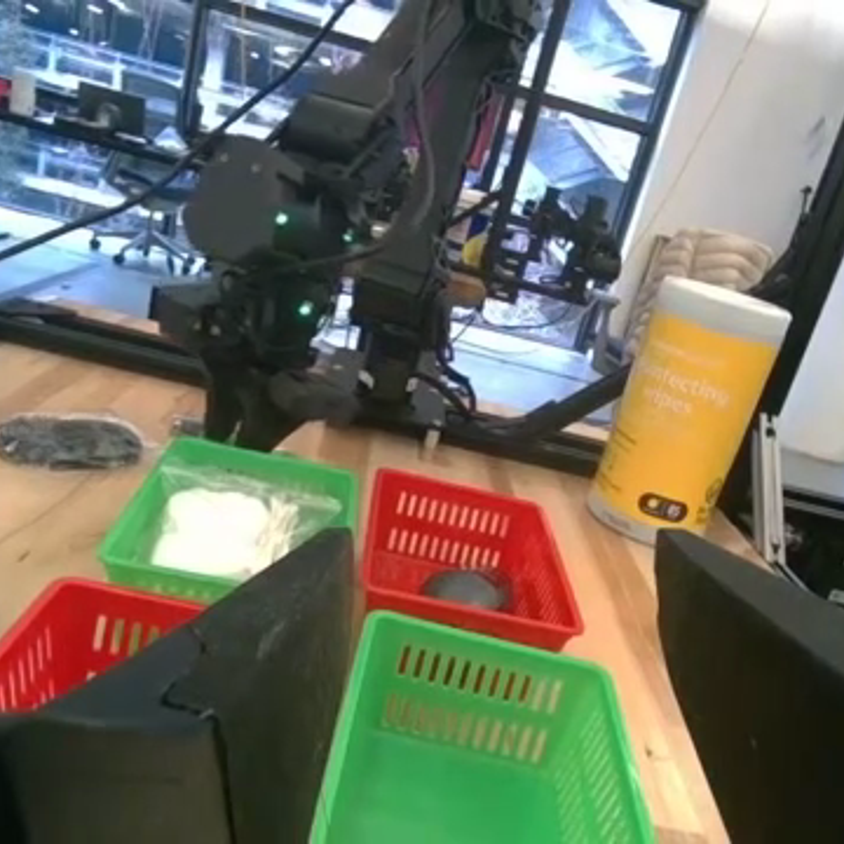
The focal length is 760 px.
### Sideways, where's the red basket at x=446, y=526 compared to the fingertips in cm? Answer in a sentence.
The sideways correction needed to align the end effector with the red basket at x=446, y=526 is 1.3 centimetres left.

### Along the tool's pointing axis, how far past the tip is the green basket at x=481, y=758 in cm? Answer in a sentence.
In the pointing direction, the distance still to close between the jaws and the green basket at x=481, y=758 is 18.1 centimetres.

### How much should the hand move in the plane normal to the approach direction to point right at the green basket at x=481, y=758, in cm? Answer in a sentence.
The sideways and vertical offset from the gripper's axis to the green basket at x=481, y=758 is 0.5 centimetres right and 20.7 centimetres down.

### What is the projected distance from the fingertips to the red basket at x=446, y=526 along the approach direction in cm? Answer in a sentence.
The forward offset of the red basket at x=446, y=526 from the gripper's fingertips along the approach axis is 36.0 centimetres.

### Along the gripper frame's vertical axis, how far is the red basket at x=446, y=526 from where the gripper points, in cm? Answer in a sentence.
The up/down offset of the red basket at x=446, y=526 from the tool axis, in the tool frame, is 17.9 centimetres down.

